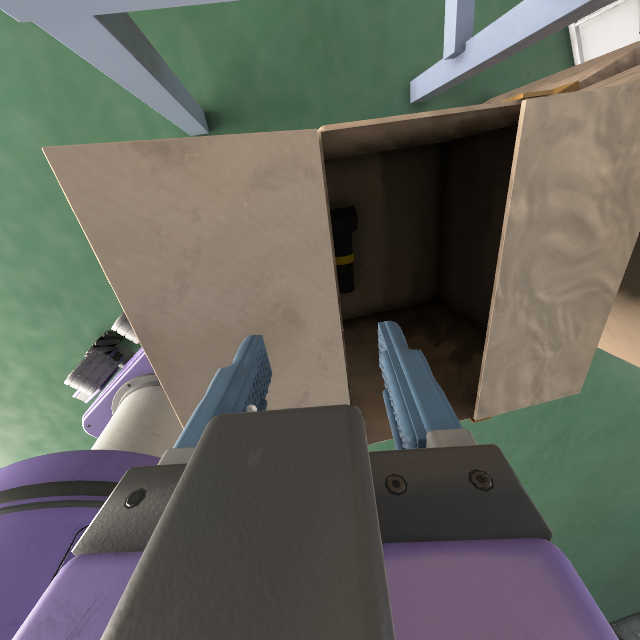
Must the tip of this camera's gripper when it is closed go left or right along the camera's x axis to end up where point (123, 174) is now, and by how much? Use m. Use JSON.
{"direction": "left", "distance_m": 0.101}

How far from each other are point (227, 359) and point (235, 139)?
142mm

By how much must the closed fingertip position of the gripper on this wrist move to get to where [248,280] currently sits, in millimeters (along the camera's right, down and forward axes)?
(-51, -44, 35)

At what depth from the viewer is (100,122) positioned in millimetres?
693

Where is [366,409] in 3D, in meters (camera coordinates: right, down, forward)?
(0.063, 0.121, 0.376)

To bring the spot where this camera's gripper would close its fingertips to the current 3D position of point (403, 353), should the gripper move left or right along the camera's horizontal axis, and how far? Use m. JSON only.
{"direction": "right", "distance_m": 0.034}

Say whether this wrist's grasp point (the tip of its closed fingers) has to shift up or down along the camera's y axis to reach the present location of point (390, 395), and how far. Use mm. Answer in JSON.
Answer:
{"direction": "down", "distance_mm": 18}

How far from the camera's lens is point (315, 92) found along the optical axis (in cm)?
74.6

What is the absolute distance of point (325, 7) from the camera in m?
0.679

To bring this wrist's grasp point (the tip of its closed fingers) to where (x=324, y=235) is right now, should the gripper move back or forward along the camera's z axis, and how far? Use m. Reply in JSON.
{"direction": "forward", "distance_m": 0.055}

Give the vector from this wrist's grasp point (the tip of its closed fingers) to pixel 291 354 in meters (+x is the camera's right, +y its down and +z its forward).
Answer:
(-0.025, 0.012, 0.075)

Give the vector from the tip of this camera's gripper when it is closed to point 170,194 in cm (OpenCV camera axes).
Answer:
(-8.4, -8.6, -0.4)

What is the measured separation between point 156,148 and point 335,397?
236 mm

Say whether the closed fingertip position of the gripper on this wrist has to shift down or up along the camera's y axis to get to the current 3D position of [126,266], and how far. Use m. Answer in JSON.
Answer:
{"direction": "up", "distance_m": 0.046}

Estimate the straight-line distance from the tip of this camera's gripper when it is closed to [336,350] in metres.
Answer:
0.102

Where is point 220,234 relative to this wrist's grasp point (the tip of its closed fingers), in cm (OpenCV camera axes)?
(-6.4, -7.0, 1.6)

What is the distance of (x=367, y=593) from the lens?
0.029 m

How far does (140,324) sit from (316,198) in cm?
14.2

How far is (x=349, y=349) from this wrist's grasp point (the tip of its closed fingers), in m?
0.358

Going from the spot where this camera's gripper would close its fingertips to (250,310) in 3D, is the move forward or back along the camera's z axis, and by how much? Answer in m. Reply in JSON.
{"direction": "forward", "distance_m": 0.043}
